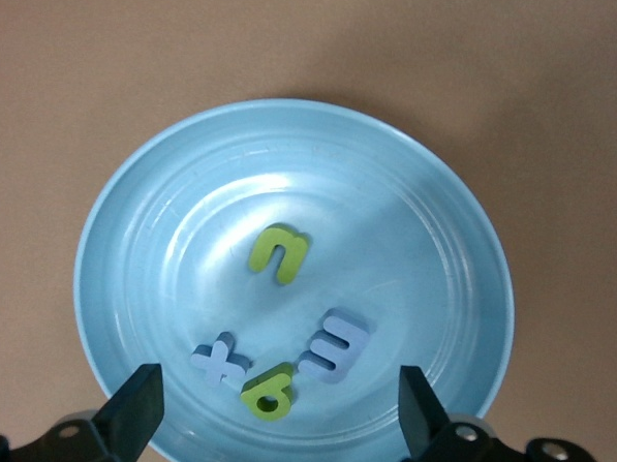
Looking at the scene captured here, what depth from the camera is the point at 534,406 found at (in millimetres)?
206

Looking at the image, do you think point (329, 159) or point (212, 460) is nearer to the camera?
point (329, 159)

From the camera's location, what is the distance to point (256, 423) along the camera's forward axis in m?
0.219

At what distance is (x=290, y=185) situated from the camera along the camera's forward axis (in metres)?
0.185

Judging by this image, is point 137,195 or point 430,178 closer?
point 430,178

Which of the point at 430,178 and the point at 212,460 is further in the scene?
the point at 212,460

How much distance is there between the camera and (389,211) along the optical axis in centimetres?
18.2

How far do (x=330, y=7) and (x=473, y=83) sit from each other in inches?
2.71

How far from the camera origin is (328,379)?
20.4cm

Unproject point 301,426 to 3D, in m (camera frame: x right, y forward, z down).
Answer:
(-0.004, 0.216, 0.107)

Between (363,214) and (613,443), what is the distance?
0.179 meters

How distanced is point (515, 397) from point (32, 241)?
0.268m

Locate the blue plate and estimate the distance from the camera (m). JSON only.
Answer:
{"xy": [469, 244], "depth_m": 0.169}

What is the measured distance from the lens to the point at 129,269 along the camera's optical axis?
19.9cm

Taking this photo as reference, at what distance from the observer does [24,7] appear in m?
0.183

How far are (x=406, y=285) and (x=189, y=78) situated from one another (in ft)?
0.459

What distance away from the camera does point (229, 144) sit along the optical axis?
17.6 centimetres

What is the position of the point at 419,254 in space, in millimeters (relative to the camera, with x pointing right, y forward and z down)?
(51, 186, 11)
